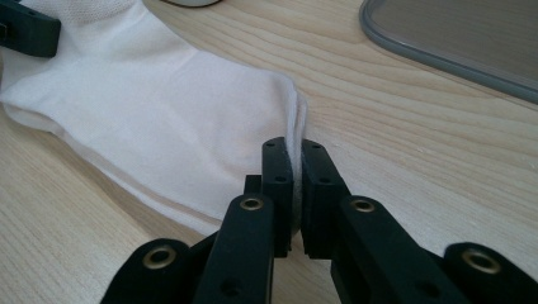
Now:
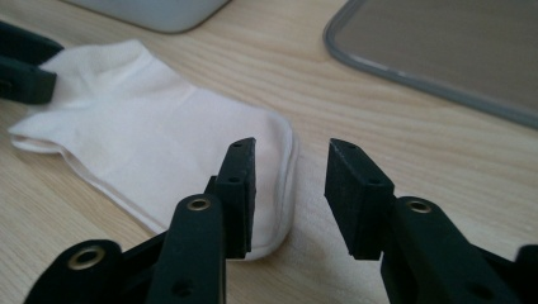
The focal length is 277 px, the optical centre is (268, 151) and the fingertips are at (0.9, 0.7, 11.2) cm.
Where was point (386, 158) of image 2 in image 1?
[427, 152]
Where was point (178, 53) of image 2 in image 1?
[200, 29]
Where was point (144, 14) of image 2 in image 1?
out of view
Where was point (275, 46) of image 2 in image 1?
[306, 24]
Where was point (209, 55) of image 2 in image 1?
[234, 31]
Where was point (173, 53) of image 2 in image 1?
[195, 29]
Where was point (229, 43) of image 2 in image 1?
[255, 20]
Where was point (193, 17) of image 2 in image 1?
out of view
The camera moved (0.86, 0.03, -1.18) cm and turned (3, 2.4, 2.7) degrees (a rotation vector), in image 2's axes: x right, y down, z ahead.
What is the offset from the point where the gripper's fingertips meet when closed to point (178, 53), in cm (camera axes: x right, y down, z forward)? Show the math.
Same point in image 1: (200, 29)
Lens distortion: small
Without the rotation = (200, 29) rotated by (-3, -2.4, -2.7) degrees = (184, 48)
Disparity in x = 184 − 178 = 6 px, too small to triangulate
Depth ≈ 21.1 cm
Right of the camera = (x − centre x) × depth ÷ focal length = (178 − 268) × 21.1 ÷ 277 = -6.9 cm
Down from the camera = (y − centre y) × depth ÷ focal length = (53 − 151) × 21.1 ÷ 277 = -7.5 cm
From the fingertips = (right, down, depth) − fingertips = (-6.9, -7.5, 21.1) − (0.9, 0.7, 11.2) = (-7.8, -8.2, 9.9) cm
Between the fingers? no
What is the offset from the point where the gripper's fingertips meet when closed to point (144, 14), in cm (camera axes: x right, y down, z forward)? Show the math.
Same point in image 1: out of view, so can't triangulate
Depth ≈ 21.6 cm
Right of the camera ≈ -9.8 cm
Down from the camera ≈ -10.8 cm
From the fingertips = (right, down, depth) − fingertips = (-9.8, -10.8, 21.6) − (0.9, 0.7, 11.2) = (-10.7, -11.5, 10.4) cm
Between the fingers? no
